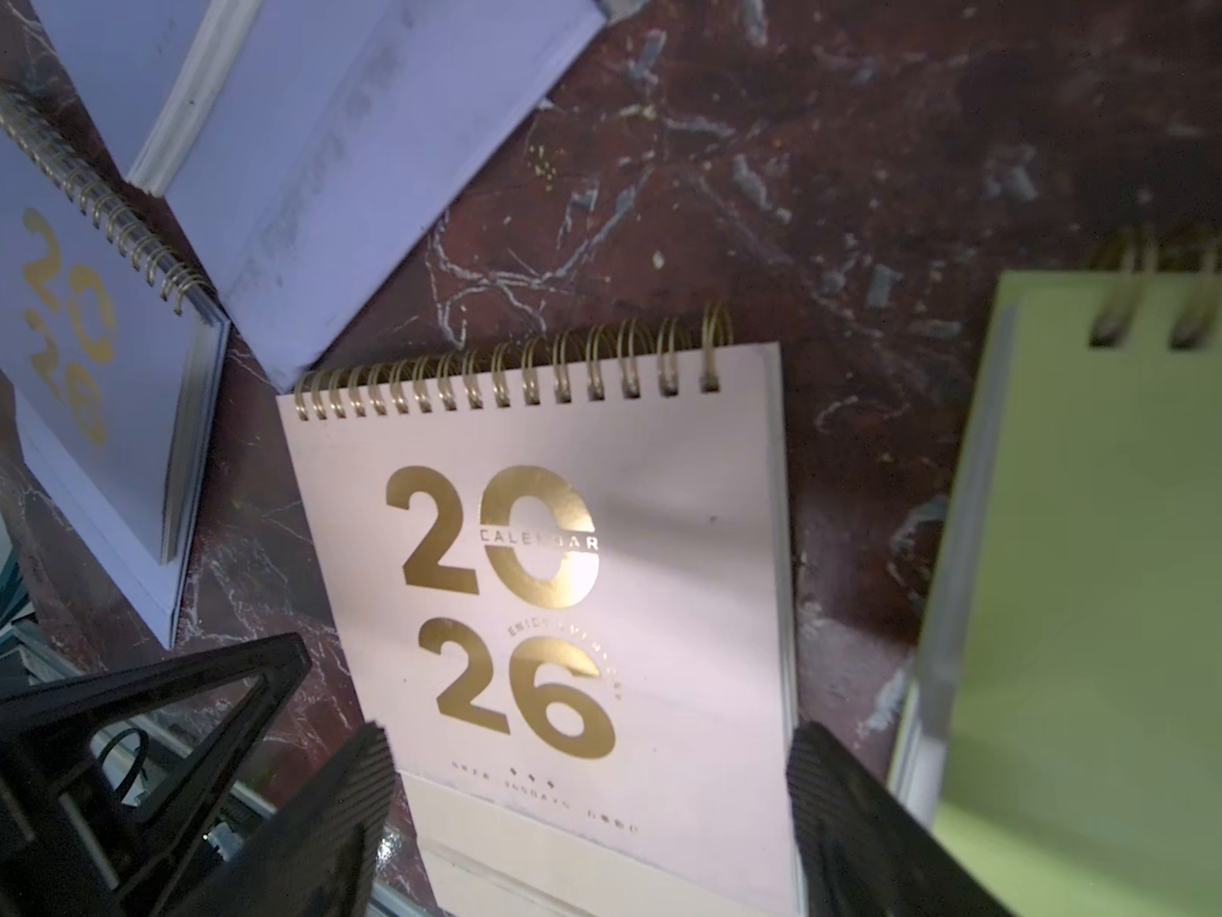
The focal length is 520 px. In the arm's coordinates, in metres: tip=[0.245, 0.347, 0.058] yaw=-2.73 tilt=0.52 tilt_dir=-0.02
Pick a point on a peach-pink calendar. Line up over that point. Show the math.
Peach-pink calendar: pixel (659, 559)
Where the gripper would land: (657, 644)
Gap right in the image ~ 0.000 m
Gap up in the image ~ 0.021 m
Image right, in the arm's axes = (cos(yaw), sin(yaw)) = (cos(-2.73), sin(-2.73)) = (-0.916, -0.400)
Image up, in the arm's axes = (-sin(yaw), cos(yaw)) = (0.400, -0.916)
Move = gap right * image right + gap up * image up = 0.000 * (-0.916, -0.400) + 0.021 * (0.400, -0.916) = (0.008, -0.019) m
Goal = tip + move = (0.245, 0.347) + (0.008, -0.019) = (0.253, 0.328) m
Distance to move = sqrt(0.008**2 + (-0.019)**2) = 0.021 m
Lined up to begin with (within 0.02 m)? 0.021 >= 0.02, so no
